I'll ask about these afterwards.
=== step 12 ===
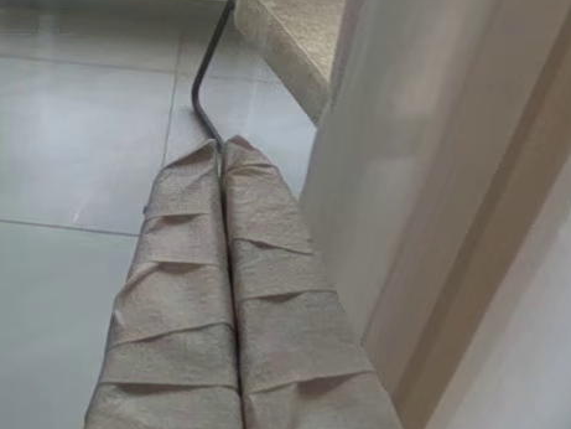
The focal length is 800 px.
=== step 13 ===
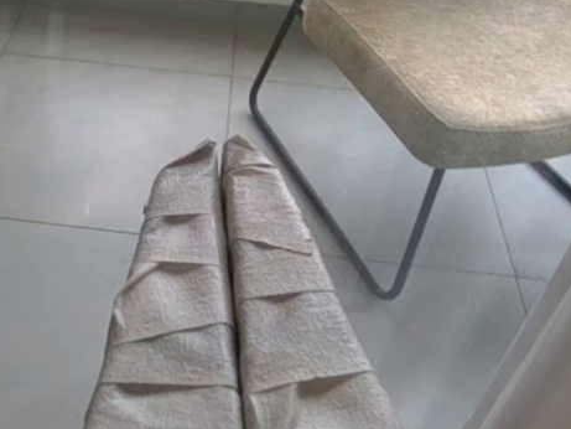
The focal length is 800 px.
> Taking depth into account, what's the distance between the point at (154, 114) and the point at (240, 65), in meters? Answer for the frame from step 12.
0.25
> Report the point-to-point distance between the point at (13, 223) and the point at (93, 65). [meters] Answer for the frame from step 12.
0.50
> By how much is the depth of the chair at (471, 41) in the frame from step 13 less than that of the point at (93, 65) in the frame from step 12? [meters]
0.34
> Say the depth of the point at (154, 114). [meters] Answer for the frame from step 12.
1.71
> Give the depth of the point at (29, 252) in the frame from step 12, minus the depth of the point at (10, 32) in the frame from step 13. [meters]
-0.41
